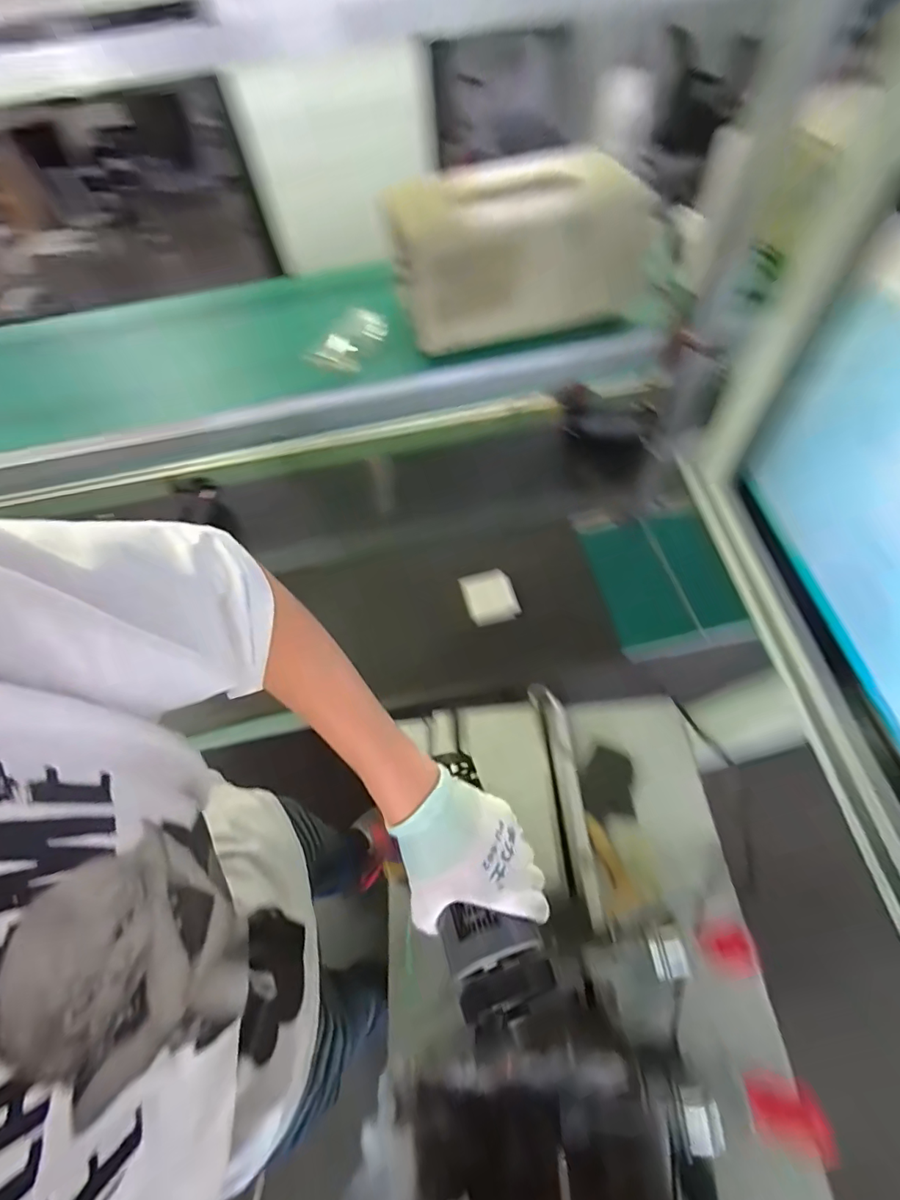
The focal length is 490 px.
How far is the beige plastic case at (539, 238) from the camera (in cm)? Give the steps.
Edge pixels: (396, 273), (660, 218)
Actual span ~ 41.1 cm
Apparent span = sqrt((660 - 396)**2 + (273 - 218)**2) = 270 px
Depth = focal length * actual span / apparent span = 490 * 41.1 / 270 = 74.6 cm
